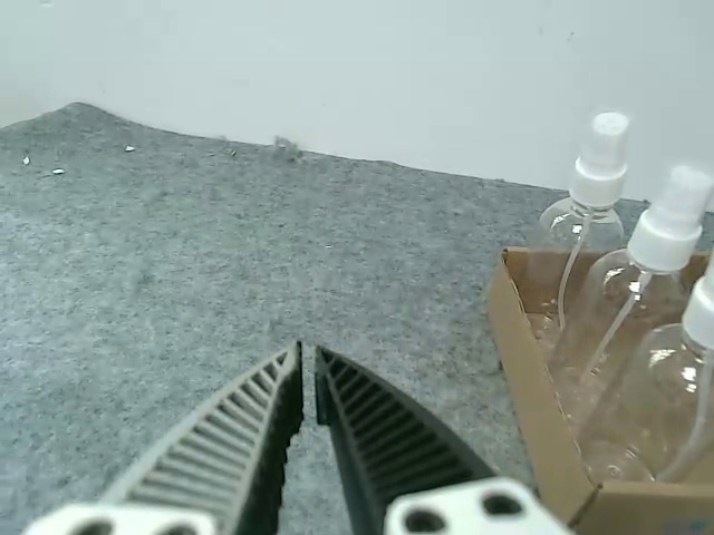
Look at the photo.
### What distance is there between the spot at 189,196 and the spot at 337,130?
A) 6.3 inches
B) 9.8 inches
A)

### What distance is there between the spot at 177,483 and the spot at 166,66?
A) 35.9 inches
B) 9.2 inches
C) 18.2 inches
C)

### What distance is there between the spot at 116,132 and the spot at 635,108?
A) 16.8 inches
B) 9.4 inches
A)

### Which is the far one, the spot at 523,431 or the spot at 337,130?
A) the spot at 523,431
B) the spot at 337,130
B)

### Please tell me the depth of the spot at 166,66 as seen from the camera.
A) 8.5 inches
B) 18.1 inches
B)

